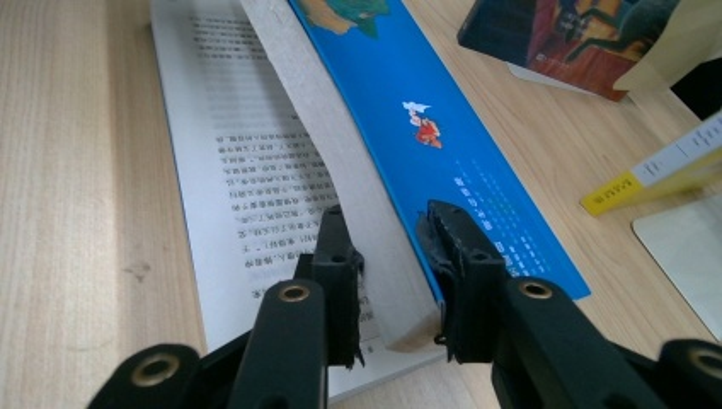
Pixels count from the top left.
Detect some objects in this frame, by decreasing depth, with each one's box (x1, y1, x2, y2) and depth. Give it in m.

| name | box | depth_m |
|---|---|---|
| black object | [456, 0, 536, 66] | 0.304 |
| yellow and white book | [581, 111, 722, 216] | 0.196 |
| open white book | [152, 0, 443, 400] | 0.168 |

